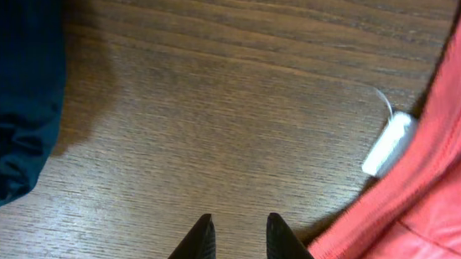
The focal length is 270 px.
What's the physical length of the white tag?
about 33 millimetres
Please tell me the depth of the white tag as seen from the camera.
about 131 millimetres
